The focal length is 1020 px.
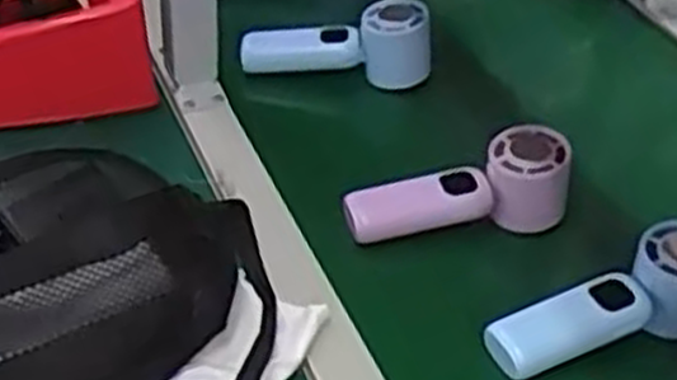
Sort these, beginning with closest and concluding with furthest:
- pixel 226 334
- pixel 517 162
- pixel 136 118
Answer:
pixel 226 334 < pixel 517 162 < pixel 136 118

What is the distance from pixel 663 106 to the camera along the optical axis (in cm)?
97.7

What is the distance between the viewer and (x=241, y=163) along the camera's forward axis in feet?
2.612

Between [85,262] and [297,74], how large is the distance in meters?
0.322

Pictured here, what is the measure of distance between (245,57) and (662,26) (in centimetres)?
38.1

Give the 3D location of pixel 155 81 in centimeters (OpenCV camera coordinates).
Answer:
(-14.5, -8.6, 80.3)

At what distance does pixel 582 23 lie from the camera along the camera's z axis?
102.7cm

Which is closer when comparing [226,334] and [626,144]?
[226,334]

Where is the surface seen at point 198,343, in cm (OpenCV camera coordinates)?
(-8.3, 9.1, 59.4)

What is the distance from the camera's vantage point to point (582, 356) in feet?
2.100

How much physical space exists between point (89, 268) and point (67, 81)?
23.2 centimetres

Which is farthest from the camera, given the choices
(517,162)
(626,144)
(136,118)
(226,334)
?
(626,144)

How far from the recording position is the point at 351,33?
84.3 centimetres

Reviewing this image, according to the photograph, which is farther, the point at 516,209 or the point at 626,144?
the point at 626,144

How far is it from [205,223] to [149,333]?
87 mm

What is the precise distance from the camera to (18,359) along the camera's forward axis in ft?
1.777

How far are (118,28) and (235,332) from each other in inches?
10.78

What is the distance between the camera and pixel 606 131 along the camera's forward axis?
101.6 centimetres

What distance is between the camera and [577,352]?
0.638m

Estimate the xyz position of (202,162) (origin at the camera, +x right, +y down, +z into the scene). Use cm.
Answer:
(-10.3, -2.1, 76.3)

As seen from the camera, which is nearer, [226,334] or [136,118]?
[226,334]

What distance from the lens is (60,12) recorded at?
30.21 inches

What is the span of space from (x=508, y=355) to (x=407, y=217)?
13.2 centimetres
